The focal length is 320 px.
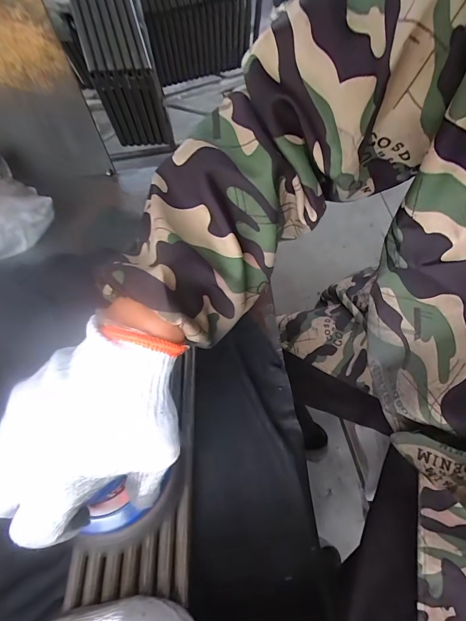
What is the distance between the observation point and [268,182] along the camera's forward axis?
0.226 metres

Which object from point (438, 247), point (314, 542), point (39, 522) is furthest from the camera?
point (314, 542)

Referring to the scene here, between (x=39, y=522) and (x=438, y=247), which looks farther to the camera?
(x=438, y=247)

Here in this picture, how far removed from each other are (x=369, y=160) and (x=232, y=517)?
12.27 inches

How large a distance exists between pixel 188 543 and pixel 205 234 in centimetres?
24.6

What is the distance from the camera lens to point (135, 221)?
1.734ft

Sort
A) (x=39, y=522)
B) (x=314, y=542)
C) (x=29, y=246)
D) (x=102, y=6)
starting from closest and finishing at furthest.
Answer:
(x=39, y=522)
(x=314, y=542)
(x=29, y=246)
(x=102, y=6)

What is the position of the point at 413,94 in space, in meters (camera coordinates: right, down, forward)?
(0.110, -0.127, 0.200)

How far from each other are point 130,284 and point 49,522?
0.146 m

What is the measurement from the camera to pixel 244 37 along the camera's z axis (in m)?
2.011

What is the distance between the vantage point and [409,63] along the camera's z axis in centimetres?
18.9

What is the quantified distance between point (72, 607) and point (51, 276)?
1.315ft

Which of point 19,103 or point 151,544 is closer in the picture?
point 151,544

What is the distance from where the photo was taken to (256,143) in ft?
0.747

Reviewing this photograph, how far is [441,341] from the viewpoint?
0.823ft

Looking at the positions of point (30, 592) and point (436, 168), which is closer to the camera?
point (436, 168)

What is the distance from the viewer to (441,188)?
19.4cm

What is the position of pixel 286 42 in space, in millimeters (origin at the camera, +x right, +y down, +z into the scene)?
(37, -170, 229)

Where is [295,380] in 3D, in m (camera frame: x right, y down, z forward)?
(0.102, 0.116, 0.497)

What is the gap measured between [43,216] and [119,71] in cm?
89.0

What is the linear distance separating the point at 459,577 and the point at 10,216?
2.173 ft

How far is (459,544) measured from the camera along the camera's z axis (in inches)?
11.07

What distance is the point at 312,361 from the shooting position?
45.5 cm
